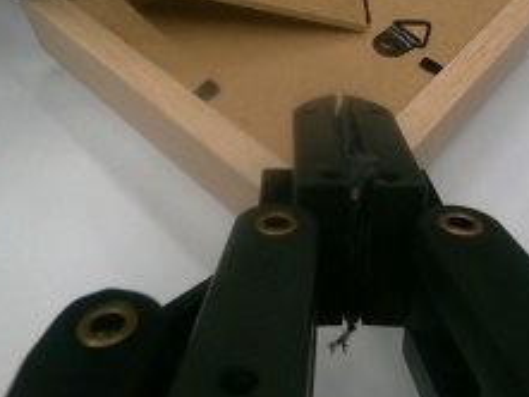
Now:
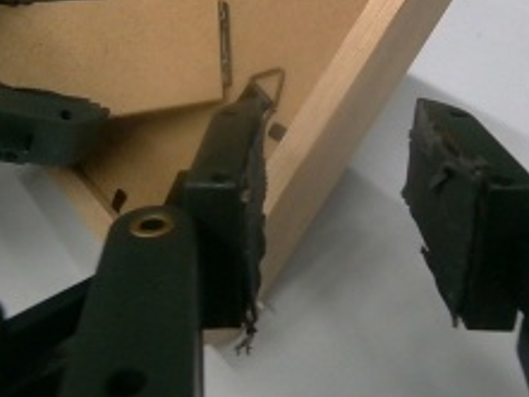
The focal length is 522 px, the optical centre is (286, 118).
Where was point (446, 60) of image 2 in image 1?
hidden
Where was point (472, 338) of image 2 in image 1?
hidden
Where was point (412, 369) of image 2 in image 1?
hidden
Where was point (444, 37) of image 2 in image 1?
out of view
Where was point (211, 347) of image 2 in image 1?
hidden
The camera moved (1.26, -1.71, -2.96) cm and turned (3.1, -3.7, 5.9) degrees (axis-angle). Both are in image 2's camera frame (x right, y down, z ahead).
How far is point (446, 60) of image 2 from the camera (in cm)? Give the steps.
In image 1: hidden, so can't triangulate
Depth ≈ 22.9 cm
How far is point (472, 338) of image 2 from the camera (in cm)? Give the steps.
In image 1: hidden, so can't triangulate
Depth ≈ 14.9 cm
